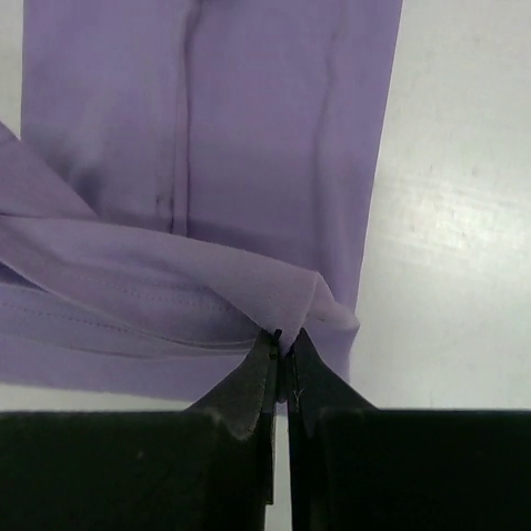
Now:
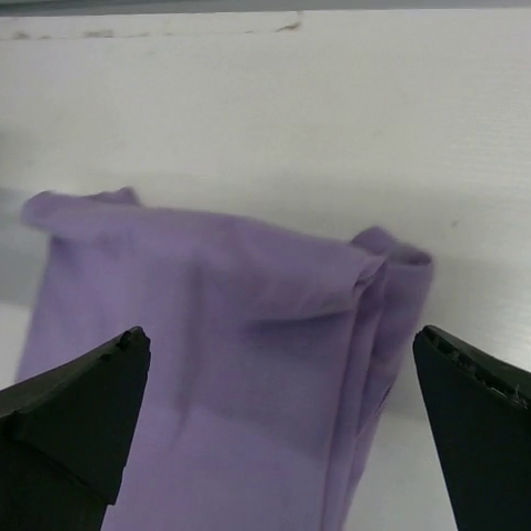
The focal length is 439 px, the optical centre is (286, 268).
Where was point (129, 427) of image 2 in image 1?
on the gripper
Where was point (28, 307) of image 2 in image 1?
out of view
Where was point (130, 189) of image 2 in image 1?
out of view
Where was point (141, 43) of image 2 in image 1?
out of view
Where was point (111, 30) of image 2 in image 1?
out of view
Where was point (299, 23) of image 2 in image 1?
out of view
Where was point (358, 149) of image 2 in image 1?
out of view
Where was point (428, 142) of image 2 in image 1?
out of view
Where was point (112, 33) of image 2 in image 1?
out of view
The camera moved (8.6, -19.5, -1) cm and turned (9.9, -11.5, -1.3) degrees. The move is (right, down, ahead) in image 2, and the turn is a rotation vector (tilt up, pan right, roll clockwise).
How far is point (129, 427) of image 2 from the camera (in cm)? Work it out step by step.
Same point in image 1: it moves with the camera, so can't triangulate
Depth ≈ 12.8 cm
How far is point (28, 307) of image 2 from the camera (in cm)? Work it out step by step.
Same point in image 1: out of view, so can't triangulate
Depth ≈ 32.4 cm
